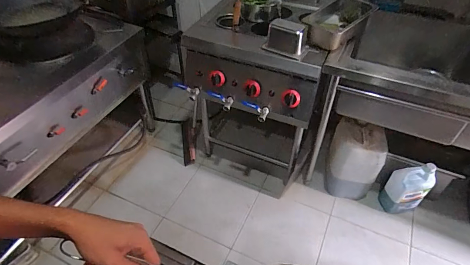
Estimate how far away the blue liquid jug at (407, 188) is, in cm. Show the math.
Edge pixels: (383, 186), (434, 186)
Physical size: about 25.8 cm
Size in the image = 434 - 383 = 51 px
Focal length: about 310 px
Distance from the camera = focal length * physical size / size in the image = 310 * 25.8 / 51 = 156.8 cm
